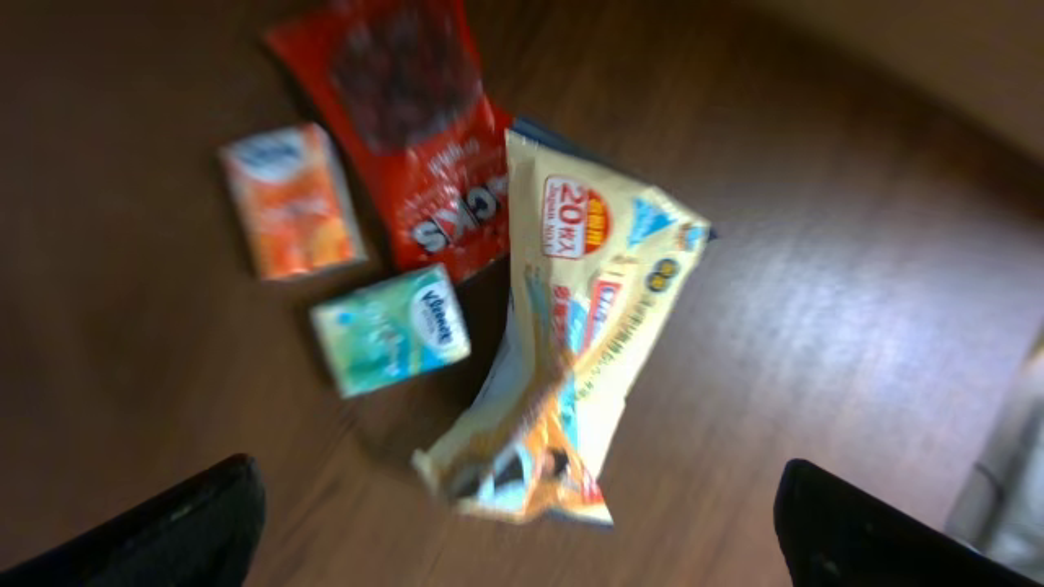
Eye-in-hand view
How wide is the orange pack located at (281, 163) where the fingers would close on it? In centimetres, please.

5.6 centimeters

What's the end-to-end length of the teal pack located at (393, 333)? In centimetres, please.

8.0 centimeters

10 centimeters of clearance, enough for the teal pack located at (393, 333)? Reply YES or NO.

YES

